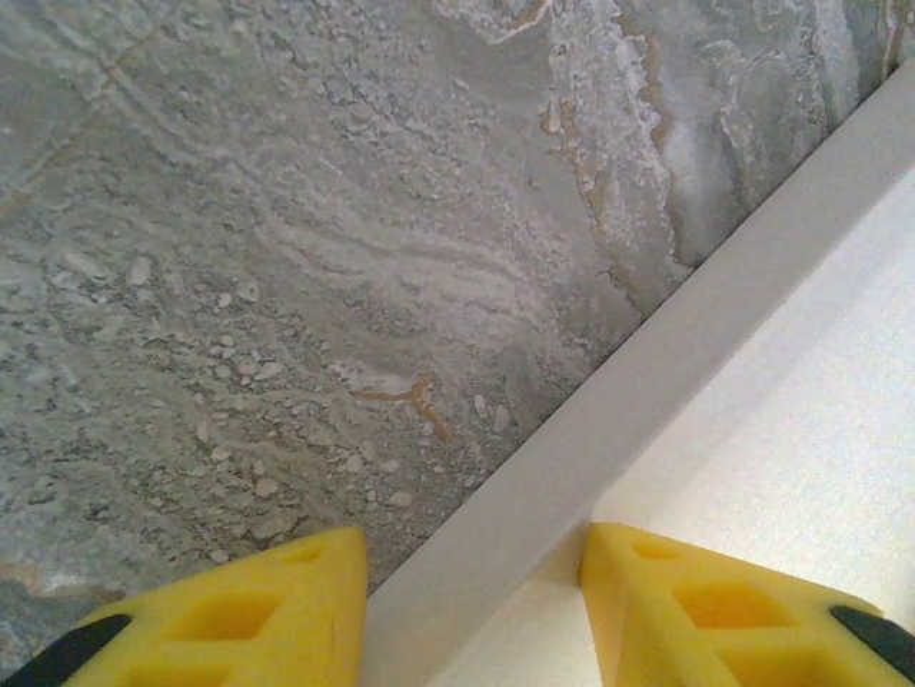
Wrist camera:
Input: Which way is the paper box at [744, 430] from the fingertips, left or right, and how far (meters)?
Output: 0.050 m right to line up with the paper box at [744, 430].
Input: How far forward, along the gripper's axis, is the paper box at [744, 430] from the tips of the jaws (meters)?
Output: Something like 0.017 m.
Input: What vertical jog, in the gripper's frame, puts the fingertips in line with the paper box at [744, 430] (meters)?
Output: Offset is 0.013 m up.
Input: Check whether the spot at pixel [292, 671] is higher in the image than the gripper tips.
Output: No.
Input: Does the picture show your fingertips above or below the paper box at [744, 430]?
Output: In the picture, the fingertips are below the paper box at [744, 430].
